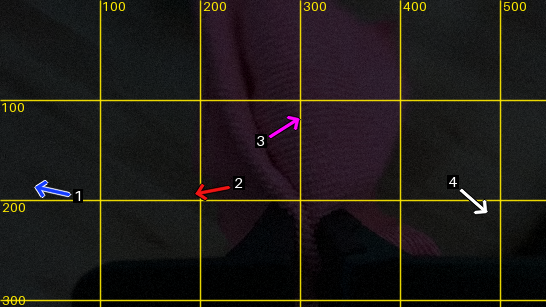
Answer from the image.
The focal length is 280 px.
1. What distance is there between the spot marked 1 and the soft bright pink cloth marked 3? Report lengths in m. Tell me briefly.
I get 0.326 m.
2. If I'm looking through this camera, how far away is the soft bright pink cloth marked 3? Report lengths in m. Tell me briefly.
0.090 m from the camera.
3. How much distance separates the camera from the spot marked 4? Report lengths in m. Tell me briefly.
Depth: 0.219 m.
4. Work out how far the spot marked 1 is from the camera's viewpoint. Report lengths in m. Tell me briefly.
The spot marked 1 sits about 0.285 m away.
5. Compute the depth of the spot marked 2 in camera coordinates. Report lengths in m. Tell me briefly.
I'd say 0.257 m.
